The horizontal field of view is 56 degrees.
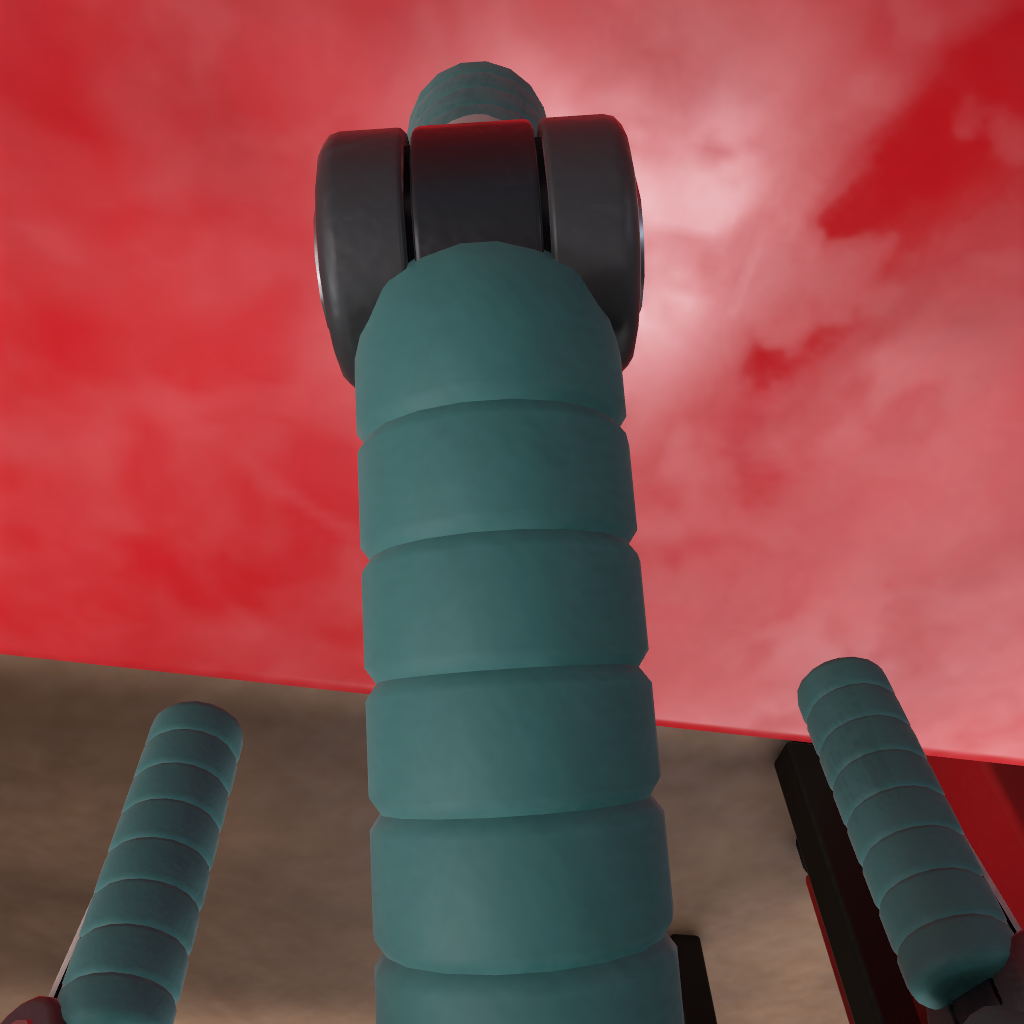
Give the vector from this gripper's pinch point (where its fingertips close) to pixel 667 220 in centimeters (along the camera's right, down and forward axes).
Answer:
(3.8, -7.7, 9.7)

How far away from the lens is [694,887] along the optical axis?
2007 millimetres

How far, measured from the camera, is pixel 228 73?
0.20 metres

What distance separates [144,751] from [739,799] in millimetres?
1825

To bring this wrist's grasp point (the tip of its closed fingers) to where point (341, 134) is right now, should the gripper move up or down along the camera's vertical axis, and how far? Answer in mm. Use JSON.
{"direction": "up", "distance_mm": 26}

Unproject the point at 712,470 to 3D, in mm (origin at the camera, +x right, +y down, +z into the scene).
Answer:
(58, -12, 276)

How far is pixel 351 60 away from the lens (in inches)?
8.06

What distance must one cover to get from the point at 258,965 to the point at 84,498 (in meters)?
2.16

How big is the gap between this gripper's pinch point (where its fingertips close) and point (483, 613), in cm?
9.2

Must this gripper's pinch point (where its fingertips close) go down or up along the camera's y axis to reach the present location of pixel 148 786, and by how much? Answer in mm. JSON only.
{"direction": "down", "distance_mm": 31}

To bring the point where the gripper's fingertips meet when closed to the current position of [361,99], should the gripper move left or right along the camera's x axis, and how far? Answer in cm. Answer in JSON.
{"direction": "left", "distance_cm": 3.3}

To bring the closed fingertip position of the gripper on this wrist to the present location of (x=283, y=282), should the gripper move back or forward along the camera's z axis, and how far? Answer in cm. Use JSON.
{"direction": "forward", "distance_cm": 10.2}

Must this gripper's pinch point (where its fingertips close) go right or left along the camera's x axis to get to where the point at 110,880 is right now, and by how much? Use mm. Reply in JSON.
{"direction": "left", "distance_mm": 51}

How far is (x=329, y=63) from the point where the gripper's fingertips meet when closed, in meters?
0.13

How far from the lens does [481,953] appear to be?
0.124 feet

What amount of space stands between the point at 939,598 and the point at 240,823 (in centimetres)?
172.2

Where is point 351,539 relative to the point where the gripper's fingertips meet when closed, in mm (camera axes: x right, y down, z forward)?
(-48, 1, 153)

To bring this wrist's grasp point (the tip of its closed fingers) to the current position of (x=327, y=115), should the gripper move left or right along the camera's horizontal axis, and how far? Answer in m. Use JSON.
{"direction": "left", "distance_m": 0.040}

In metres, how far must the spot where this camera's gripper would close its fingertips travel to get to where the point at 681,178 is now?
0.13

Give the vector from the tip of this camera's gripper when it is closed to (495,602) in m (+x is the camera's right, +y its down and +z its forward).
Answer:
(0.000, -0.003, -0.092)
